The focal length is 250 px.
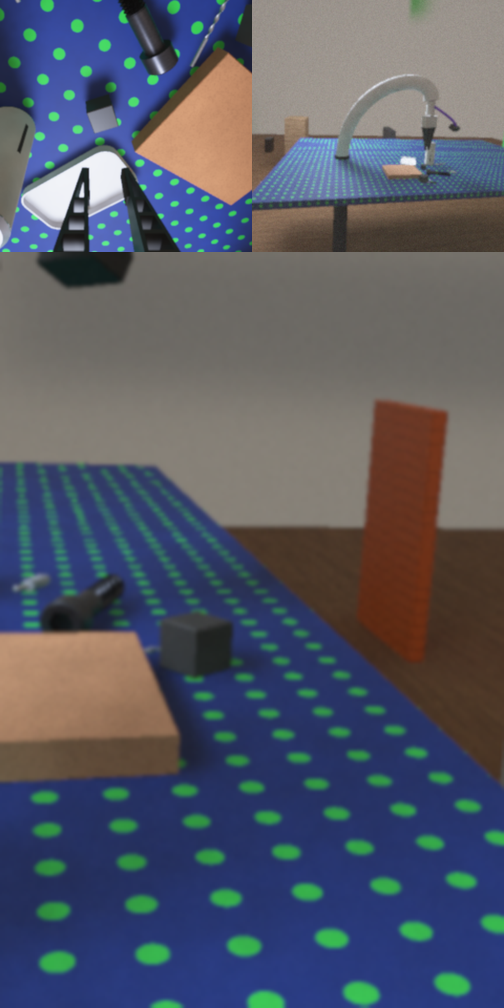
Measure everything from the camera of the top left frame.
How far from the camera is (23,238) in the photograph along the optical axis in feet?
1.201

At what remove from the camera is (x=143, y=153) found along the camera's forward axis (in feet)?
0.942

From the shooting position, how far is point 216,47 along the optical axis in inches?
10.11

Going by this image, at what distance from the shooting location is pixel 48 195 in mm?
322

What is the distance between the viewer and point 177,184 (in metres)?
0.355

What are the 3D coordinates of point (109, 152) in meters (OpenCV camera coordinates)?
(-0.020, 0.031, 0.289)

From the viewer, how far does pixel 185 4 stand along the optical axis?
0.228 meters

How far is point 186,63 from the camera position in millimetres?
260

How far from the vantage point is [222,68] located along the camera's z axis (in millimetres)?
247

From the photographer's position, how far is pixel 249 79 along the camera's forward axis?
259 mm
